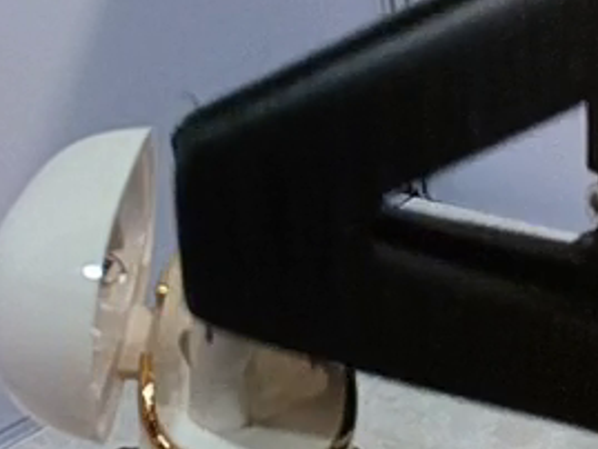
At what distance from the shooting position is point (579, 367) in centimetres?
5.9

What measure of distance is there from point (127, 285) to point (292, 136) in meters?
0.04

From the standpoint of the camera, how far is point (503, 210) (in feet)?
3.20

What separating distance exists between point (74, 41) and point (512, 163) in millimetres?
567

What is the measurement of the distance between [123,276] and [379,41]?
4.3 cm

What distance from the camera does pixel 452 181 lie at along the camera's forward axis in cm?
102.2

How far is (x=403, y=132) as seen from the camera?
5.5 cm

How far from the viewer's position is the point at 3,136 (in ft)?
2.00

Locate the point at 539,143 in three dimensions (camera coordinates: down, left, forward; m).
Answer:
(-0.093, -0.296, 0.900)

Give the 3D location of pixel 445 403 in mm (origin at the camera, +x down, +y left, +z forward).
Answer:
(155, -125, 633)

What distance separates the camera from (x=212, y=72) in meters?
0.76

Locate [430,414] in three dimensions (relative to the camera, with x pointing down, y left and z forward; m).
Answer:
(0.161, -0.110, 0.623)

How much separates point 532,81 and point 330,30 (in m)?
0.86

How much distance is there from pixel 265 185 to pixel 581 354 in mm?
29

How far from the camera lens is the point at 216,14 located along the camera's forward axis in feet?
2.46

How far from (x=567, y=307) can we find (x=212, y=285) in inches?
1.13

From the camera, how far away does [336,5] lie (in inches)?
34.90

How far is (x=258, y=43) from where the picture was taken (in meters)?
0.80
